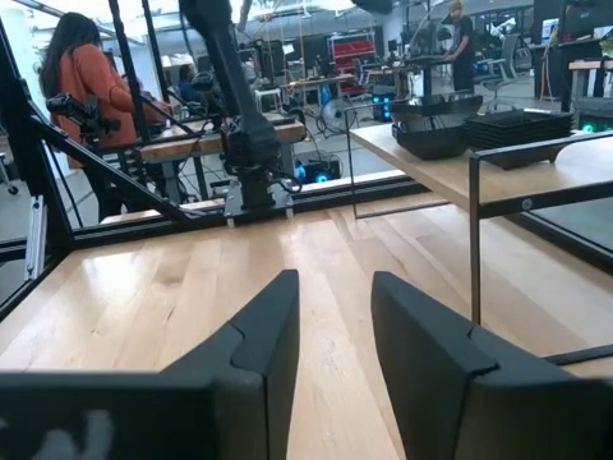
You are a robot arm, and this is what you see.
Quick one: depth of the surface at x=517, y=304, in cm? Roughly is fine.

The surface at x=517, y=304 sits about 43 centimetres away.

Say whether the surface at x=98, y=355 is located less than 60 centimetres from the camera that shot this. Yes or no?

Yes.

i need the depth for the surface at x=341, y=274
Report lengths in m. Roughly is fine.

Maybe 0.54 metres.

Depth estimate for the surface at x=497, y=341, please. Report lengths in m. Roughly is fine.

Roughly 0.07 metres from the viewpoint.

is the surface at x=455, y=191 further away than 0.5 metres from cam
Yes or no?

No.

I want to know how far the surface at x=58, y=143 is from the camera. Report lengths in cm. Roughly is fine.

The camera is 69 centimetres from the surface at x=58, y=143.

